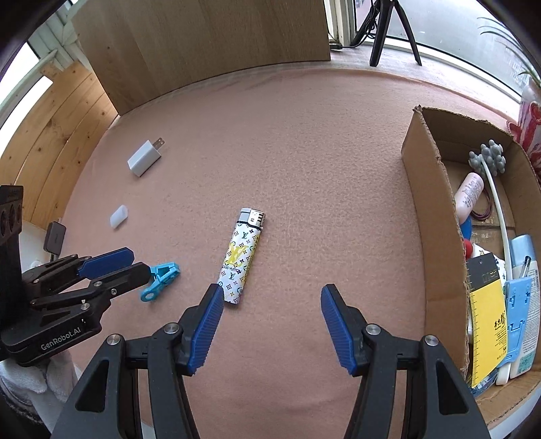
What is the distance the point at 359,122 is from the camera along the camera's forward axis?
202mm

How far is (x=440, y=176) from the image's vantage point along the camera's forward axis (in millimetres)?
101

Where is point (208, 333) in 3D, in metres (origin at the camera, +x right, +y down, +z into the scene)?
(-0.029, 0.045, 0.083)

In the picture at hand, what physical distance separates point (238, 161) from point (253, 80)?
192mm

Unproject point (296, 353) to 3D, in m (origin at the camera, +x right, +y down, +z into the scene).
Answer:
(0.019, 0.091, 0.140)

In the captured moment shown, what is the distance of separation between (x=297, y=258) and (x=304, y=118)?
16.9 centimetres

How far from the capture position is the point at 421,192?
137mm

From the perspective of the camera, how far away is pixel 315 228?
17.2 centimetres

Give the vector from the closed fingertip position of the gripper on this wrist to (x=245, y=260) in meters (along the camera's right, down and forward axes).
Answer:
(-0.022, -0.015, 0.036)

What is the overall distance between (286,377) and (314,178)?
17.4cm

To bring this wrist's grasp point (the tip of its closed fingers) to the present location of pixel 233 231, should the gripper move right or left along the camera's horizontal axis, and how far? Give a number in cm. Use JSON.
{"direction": "left", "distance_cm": 3.6}

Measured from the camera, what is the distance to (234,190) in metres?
0.203

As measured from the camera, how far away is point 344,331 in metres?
0.074

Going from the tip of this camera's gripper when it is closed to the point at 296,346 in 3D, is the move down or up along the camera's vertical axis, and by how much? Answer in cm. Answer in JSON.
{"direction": "down", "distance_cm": 4.9}

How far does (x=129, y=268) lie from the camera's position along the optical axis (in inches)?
5.38

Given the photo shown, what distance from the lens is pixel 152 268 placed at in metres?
0.176

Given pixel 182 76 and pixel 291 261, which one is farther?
pixel 182 76

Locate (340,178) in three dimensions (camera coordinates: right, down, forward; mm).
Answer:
(65, -52, 182)

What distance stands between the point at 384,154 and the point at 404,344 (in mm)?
185

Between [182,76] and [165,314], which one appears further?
[182,76]

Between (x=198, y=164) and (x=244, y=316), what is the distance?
0.179 meters

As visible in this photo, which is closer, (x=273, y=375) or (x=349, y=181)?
(x=273, y=375)

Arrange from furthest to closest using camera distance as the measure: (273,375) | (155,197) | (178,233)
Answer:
(155,197)
(178,233)
(273,375)

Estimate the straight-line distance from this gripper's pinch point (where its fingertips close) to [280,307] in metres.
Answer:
0.034

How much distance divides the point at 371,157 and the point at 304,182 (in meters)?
0.076

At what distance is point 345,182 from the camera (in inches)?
7.08

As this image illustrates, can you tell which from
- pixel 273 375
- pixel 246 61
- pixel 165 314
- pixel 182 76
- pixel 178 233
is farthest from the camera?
pixel 182 76
